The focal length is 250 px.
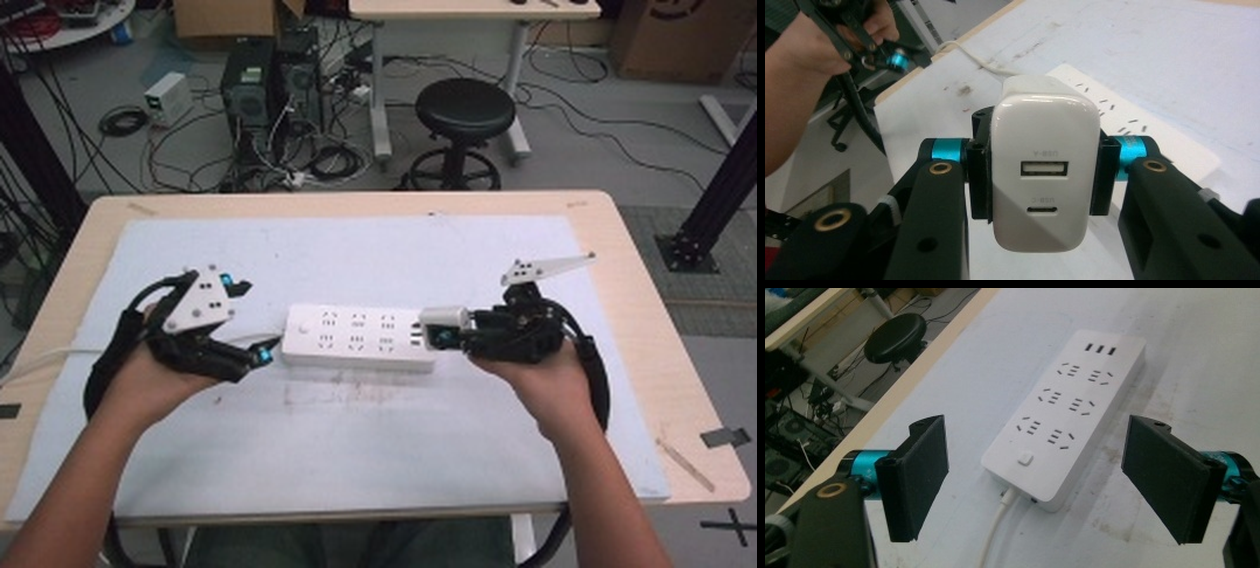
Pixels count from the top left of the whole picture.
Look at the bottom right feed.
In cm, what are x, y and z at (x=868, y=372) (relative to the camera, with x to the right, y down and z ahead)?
(-112.5, -43.3, 196.5)

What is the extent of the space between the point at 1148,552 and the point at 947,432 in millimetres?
256

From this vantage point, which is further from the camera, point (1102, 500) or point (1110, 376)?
point (1110, 376)

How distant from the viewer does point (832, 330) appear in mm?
1550

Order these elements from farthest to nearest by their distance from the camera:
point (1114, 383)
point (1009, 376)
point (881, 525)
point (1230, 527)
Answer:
1. point (1009, 376)
2. point (881, 525)
3. point (1114, 383)
4. point (1230, 527)

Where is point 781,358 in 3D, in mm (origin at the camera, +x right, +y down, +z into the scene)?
(-1897, -572, 2070)

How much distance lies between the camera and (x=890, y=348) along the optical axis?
3.586 ft

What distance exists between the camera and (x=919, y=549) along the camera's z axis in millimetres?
256

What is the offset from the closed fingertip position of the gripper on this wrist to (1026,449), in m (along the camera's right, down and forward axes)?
(0.004, 0.013, 0.133)

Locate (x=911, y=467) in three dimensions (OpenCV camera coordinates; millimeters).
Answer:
(-30, 12, 75)

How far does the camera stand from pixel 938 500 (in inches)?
11.08

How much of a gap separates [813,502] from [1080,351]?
29.4 centimetres

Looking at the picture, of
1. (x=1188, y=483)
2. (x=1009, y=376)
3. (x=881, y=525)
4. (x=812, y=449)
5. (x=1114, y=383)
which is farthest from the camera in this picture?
(x=812, y=449)

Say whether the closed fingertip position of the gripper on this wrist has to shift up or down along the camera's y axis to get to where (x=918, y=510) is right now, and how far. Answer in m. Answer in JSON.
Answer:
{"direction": "down", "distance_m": 0.018}

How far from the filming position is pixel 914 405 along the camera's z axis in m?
0.394

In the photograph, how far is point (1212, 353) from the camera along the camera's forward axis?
27.7 centimetres

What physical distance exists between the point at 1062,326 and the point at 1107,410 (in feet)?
0.644

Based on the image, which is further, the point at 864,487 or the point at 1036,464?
the point at 1036,464

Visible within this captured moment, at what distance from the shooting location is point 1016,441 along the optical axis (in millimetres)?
256

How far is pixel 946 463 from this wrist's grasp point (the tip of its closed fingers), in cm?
3.9

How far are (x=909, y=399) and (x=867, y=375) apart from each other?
6.086 feet

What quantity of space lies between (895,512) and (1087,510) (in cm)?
19.0

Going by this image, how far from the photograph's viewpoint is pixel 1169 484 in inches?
3.16

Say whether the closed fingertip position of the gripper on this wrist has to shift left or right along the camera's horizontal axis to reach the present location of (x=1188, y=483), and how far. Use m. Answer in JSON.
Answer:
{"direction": "right", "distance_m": 0.041}

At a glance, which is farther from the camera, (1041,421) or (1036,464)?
(1041,421)

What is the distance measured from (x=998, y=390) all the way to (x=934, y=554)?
214 mm

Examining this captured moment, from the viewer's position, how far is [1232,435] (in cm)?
22.3
